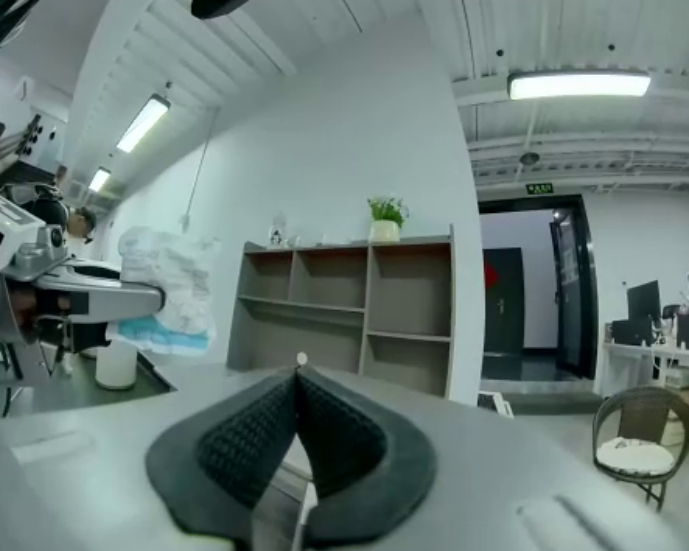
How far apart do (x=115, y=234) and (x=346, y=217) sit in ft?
10.690

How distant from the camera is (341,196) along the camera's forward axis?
880 mm

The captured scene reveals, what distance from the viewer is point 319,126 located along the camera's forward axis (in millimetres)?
1000

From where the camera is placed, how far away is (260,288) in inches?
37.92

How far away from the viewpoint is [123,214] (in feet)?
7.101

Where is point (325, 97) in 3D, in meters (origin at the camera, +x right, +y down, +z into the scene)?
(-0.063, -0.923, 1.026)

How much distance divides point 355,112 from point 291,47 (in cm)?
102.4

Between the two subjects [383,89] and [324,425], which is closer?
[324,425]

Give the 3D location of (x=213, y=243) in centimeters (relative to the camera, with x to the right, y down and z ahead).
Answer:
(-11.5, -2.7, 18.5)

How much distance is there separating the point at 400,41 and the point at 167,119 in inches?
93.93

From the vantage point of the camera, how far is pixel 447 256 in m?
0.696

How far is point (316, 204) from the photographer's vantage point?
92.0 centimetres

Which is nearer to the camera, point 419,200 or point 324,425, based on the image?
point 324,425

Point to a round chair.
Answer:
(633,452)

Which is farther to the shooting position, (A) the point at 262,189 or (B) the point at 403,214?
(A) the point at 262,189

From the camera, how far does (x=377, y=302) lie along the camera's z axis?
76.0 cm

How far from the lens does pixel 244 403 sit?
7.3 centimetres

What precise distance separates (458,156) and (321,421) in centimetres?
87.4
